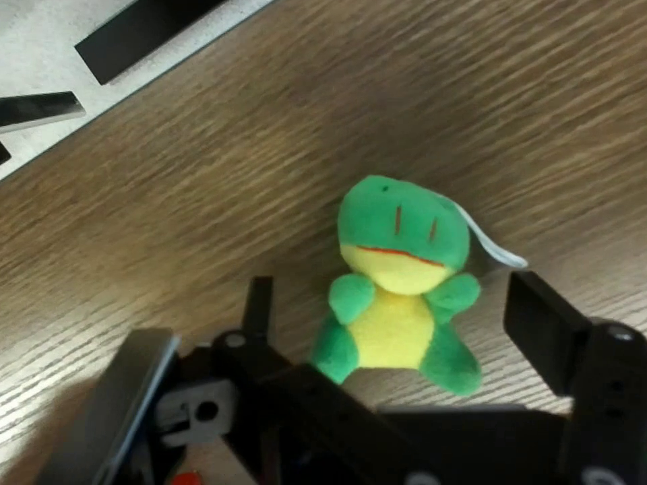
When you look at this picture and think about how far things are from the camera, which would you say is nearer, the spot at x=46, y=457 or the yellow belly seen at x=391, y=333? Going with the yellow belly seen at x=391, y=333.
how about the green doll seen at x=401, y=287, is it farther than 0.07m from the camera yes
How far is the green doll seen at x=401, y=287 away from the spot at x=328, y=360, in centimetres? The distance is about 3.1cm.
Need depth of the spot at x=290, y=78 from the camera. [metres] Looks like 0.150m.
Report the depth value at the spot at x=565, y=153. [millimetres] 156mm, roughly.
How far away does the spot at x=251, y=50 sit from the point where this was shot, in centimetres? I'd say 14.7cm.
